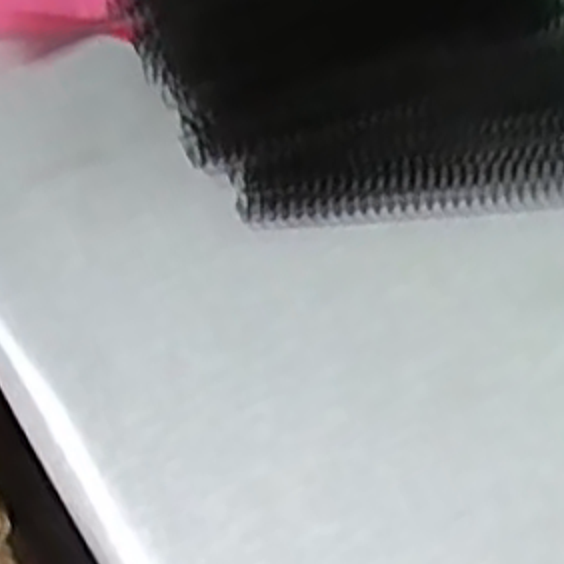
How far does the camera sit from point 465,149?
56.1cm

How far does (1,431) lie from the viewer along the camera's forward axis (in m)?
0.65

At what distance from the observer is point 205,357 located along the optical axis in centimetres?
50.8

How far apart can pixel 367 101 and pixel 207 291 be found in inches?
4.93

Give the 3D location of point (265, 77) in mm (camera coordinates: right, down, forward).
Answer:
(-8, -98, 561)

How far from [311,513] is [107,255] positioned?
0.16 metres

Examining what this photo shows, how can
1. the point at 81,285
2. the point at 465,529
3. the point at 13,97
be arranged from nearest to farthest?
the point at 465,529
the point at 81,285
the point at 13,97

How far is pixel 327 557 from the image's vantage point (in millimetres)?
459

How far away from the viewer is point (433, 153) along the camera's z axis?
55.7cm

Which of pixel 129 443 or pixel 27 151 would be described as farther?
pixel 27 151

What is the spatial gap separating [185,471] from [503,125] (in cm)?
22.6

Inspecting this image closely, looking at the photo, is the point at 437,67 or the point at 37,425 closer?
the point at 37,425

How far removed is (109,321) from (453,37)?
227mm

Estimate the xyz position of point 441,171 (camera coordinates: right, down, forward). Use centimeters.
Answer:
(7.5, -5.3, 55.6)

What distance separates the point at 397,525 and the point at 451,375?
6.9 centimetres

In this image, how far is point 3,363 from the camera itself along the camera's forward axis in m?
0.54

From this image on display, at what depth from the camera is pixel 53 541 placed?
2.152 feet

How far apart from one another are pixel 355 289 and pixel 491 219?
0.08 meters

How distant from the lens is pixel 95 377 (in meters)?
0.51

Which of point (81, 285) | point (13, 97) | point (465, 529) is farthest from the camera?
point (13, 97)

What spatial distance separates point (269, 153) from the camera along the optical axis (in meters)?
0.57

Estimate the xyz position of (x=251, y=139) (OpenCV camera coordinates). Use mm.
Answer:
(-15, -68, 564)
